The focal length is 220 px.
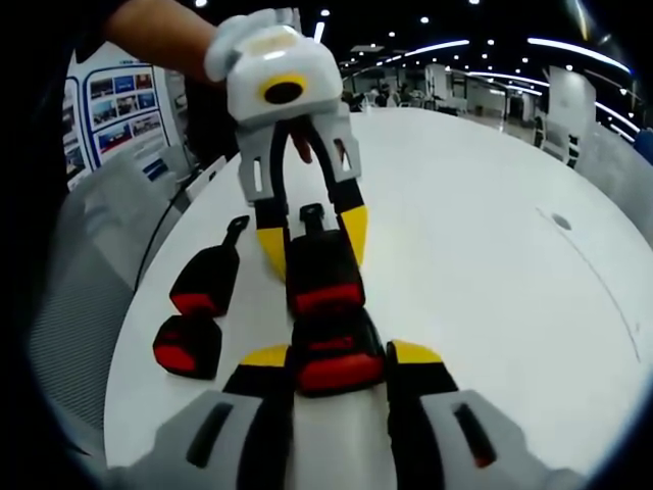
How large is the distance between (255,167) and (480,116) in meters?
5.83

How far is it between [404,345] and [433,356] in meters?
0.02

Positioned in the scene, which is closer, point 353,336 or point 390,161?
point 353,336

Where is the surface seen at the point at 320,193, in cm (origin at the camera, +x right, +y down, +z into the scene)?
(-1.8, -7.8, 29.0)

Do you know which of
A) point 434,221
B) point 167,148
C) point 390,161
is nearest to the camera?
point 434,221

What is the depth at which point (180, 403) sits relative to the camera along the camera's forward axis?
93mm

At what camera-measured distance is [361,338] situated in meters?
0.10

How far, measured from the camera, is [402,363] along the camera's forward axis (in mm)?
81

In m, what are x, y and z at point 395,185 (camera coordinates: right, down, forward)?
(0.087, -0.092, 0.286)

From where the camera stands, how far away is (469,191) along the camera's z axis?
0.842 feet

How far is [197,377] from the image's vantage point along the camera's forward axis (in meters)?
0.10

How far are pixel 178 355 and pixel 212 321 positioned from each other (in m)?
0.04

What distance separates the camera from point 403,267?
0.17 metres

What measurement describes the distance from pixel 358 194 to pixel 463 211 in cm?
14.8

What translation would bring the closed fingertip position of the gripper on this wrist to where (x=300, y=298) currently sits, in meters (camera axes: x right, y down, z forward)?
(-0.024, -0.033, 0.001)

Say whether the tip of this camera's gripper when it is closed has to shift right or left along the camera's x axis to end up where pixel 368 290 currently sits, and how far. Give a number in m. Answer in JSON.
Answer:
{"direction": "right", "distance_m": 0.022}

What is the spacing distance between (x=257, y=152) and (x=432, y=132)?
2.044 ft

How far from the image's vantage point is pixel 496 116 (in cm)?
325.3

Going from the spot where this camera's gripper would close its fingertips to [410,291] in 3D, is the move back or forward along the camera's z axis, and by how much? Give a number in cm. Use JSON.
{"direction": "forward", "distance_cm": 2.6}

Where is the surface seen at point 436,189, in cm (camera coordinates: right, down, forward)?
(14.2, -8.5, 26.7)

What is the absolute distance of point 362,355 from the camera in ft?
0.32

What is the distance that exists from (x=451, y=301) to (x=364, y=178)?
23.2cm

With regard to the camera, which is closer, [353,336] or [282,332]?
[353,336]

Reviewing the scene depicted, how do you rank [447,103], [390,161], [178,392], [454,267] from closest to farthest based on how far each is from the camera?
[178,392]
[454,267]
[390,161]
[447,103]

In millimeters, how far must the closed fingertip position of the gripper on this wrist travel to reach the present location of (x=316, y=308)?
30

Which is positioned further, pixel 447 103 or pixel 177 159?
pixel 447 103

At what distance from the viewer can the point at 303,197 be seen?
288 millimetres
